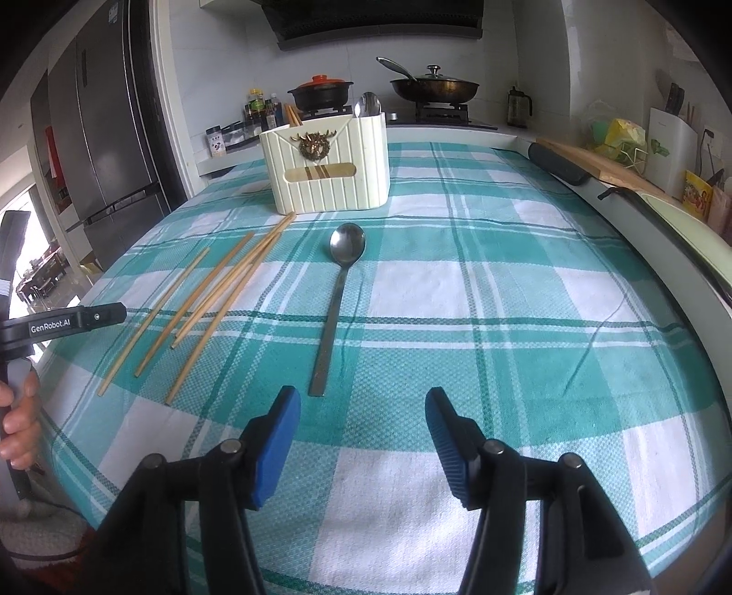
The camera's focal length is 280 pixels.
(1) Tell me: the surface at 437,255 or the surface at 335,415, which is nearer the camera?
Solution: The surface at 335,415
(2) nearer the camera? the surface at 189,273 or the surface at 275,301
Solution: The surface at 275,301
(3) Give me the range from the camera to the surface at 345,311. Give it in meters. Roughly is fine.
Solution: 0.21 m
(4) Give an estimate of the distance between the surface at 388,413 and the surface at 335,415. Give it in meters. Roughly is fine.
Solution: 0.03 m
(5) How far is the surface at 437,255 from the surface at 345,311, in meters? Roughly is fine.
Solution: 0.11 m
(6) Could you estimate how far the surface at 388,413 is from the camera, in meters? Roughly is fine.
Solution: 0.15 m
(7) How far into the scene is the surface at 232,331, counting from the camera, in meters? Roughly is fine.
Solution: 0.21 m
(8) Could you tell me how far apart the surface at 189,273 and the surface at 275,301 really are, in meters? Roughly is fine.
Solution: 0.15 m
